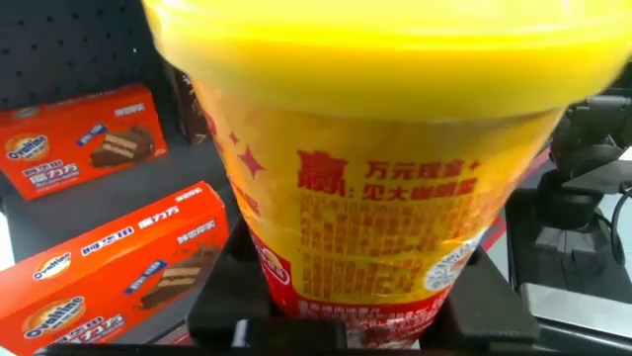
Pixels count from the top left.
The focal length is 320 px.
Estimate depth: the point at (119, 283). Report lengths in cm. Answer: 26.2 cm.
